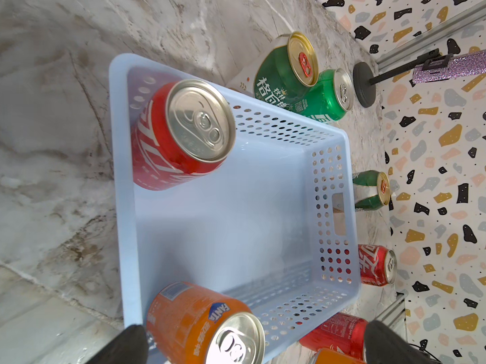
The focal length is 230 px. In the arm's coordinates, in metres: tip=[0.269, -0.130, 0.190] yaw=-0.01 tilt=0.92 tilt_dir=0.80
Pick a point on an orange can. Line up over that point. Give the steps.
Orange can: at (206, 331)
Spot straight below the gripper: (136, 281)
Error right in the image ≈ 0.019 m
Error up in the image ≈ -0.022 m
Image right, in the arm's axes = (cos(yaw), sin(yaw)) = (cos(-0.01), sin(-0.01)) = (1.000, -0.010)
Image up, in the arm's axes = (-sin(yaw), cos(yaw)) = (0.010, 1.000)
Move = error right × image right + error up × image up = 0.019 × (1.000, -0.010) + (-0.022) × (0.010, 1.000) = (0.019, -0.022) m
New position = tip + move = (0.269, -0.130) + (0.019, -0.022) = (0.288, -0.152) m
Length of the move = √(0.019² + (-0.022)²) = 0.029 m
Already lined up (within 0.02 m)? 0.029 ≥ 0.02, so no
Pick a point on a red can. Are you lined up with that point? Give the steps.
Red can: at (378, 260)
Spot straight below the gripper: (136, 281)
Error right in the image ≈ 0.336 m
Error up in the image ≈ 0.007 m
Image right, in the arm's axes = (cos(yaw), sin(yaw)) = (cos(-0.01), sin(-0.01)) = (1.000, -0.010)
Image up, in the arm's axes = (-sin(yaw), cos(yaw)) = (0.010, 1.000)
Move = error right × image right + error up × image up = 0.336 × (1.000, -0.010) + 0.007 × (0.010, 1.000) = (0.336, 0.004) m
New position = tip + move = (0.269, -0.130) + (0.336, 0.004) = (0.605, -0.126) m
Length of the move = √(0.336² + 0.004²) = 0.336 m
Lined up (within 0.02 m)? 0.336 ≥ 0.02, so no
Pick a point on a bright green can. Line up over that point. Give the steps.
Bright green can: at (324, 105)
Spot straight below the gripper: (136, 281)
Error right in the image ≈ 0.189 m
Error up in the image ≈ 0.205 m
Image right, in the arm's axes = (cos(yaw), sin(yaw)) = (cos(-0.01), sin(-0.01)) = (1.000, -0.010)
Image up, in the arm's axes = (-sin(yaw), cos(yaw)) = (0.010, 1.000)
Move = error right × image right + error up × image up = 0.189 × (1.000, -0.010) + 0.205 × (0.010, 1.000) = (0.191, 0.203) m
New position = tip + move = (0.269, -0.130) + (0.191, 0.203) = (0.460, 0.073) m
Length of the move = √(0.191² + 0.203²) = 0.279 m
Already lined up (within 0.02 m)? 0.279 ≥ 0.02, so no
